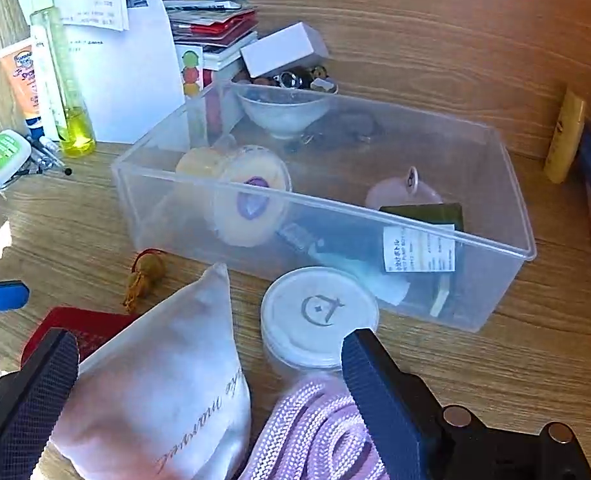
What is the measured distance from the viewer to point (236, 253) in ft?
0.841

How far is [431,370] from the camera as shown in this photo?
21.7 centimetres

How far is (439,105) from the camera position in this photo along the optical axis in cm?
41.7

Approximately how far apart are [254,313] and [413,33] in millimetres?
334

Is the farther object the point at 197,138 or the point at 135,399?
the point at 197,138

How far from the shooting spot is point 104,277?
0.852ft

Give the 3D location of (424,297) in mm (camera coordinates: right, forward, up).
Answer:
(78, 230, -34)

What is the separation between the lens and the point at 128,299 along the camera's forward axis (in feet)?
0.783

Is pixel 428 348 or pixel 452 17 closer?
pixel 428 348

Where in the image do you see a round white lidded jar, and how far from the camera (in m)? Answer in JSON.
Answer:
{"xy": [319, 313], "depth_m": 0.211}

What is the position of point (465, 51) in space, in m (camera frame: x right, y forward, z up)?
(0.194, 0.371, 0.196)

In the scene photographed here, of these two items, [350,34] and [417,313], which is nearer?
[417,313]

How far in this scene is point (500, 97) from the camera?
1.270 ft

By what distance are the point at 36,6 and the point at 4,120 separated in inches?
6.55

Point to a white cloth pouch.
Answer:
(170, 404)

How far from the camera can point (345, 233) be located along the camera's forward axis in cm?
21.6

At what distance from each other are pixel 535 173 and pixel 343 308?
12.83 inches

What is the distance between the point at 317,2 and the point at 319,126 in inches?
6.13

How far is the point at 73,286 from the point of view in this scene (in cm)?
25.2
